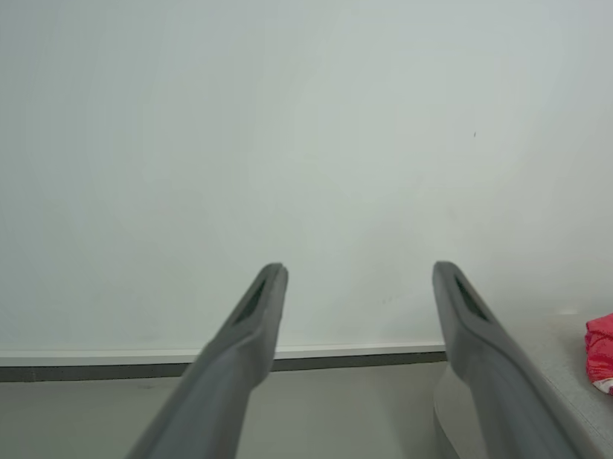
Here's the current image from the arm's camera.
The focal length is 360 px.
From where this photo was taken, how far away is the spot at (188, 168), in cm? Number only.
58.4

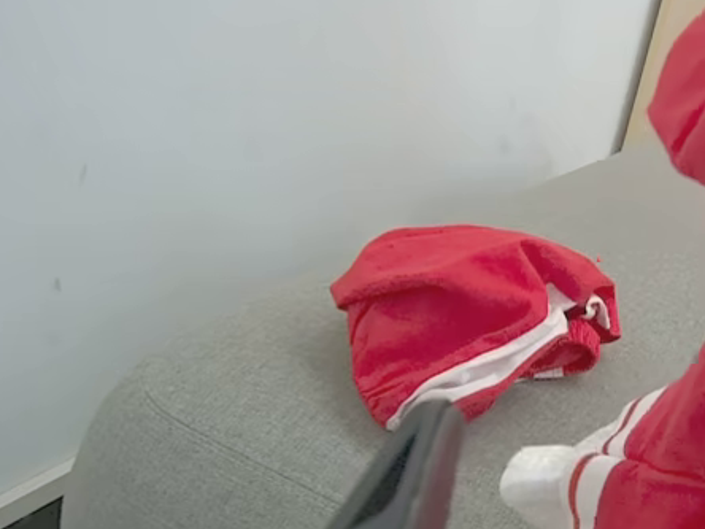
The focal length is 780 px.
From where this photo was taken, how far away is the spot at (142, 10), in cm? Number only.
71.3

